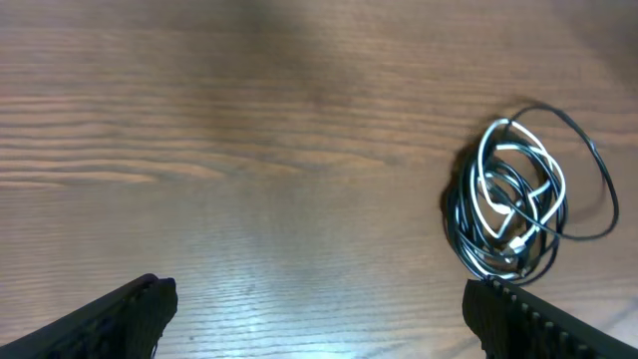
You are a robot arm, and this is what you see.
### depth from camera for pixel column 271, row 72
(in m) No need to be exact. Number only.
0.32

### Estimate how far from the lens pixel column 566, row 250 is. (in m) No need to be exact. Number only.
0.37

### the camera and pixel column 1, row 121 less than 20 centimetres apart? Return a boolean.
false

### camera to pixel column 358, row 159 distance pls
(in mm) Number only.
331

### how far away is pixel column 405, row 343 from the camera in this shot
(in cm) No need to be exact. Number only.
33

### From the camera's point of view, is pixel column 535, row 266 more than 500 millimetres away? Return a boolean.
false

